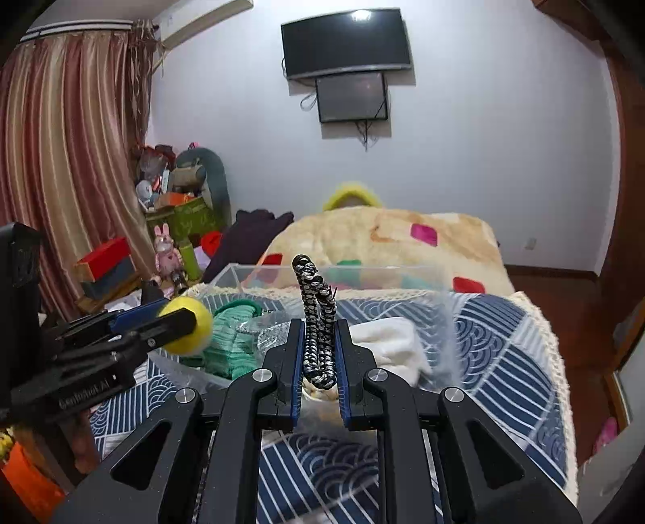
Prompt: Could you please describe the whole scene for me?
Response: Black gripper arms in the foreground hold a black-and-white corded item above a clear plastic bin containing green and white fabric-like items. The bin rests on a blue and white patterned cloth, with a cream blanket behind it. In the background there are striped curtains, a pile of toys and other belongings, and two dark panels mounted on a pale wall.

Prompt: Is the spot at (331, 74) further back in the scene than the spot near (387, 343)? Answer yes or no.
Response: Yes

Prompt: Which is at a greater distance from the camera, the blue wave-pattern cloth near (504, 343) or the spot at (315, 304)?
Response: The blue wave-pattern cloth near (504, 343)

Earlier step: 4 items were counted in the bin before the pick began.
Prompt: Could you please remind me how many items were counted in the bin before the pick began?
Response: There were 4 items counted in the bin before the pick began.

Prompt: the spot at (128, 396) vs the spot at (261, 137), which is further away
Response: The spot at (261, 137)

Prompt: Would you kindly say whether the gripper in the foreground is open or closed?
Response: Closed on a corded item

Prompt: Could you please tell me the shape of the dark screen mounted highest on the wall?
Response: It is a wide rectangle.

